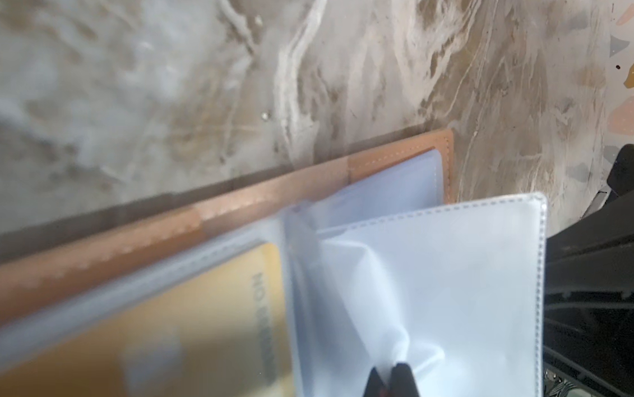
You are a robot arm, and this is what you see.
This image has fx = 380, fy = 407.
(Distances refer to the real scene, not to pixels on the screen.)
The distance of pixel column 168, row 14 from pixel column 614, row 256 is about 5 inches.
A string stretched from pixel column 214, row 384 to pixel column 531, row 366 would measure 3 inches.
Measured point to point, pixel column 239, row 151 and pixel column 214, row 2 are 1 inch apart.
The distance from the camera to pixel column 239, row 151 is 3 inches.
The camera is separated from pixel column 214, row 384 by 3 inches.
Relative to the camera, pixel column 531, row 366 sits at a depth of 4 inches.
